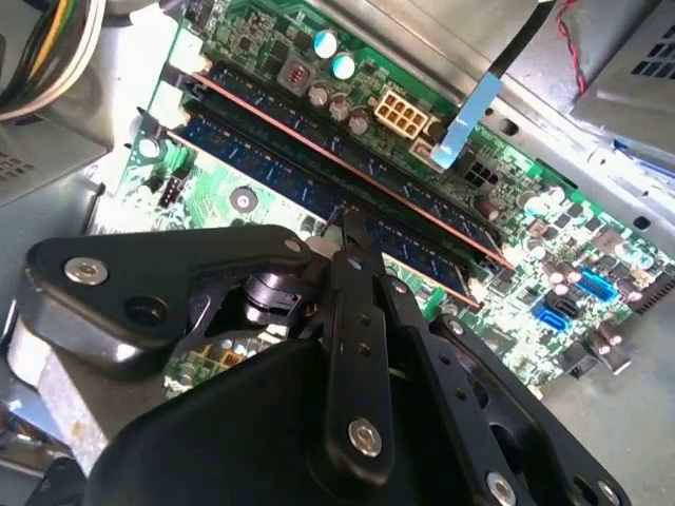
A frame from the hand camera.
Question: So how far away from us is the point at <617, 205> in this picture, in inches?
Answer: 7.6in

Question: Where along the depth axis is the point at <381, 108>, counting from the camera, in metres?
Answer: 0.157m

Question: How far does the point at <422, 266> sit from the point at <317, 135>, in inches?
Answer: 2.7in

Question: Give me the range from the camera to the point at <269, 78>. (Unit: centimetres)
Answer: 15.8cm

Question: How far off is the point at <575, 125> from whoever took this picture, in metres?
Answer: 0.181m

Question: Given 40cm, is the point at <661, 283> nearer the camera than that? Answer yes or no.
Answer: Yes

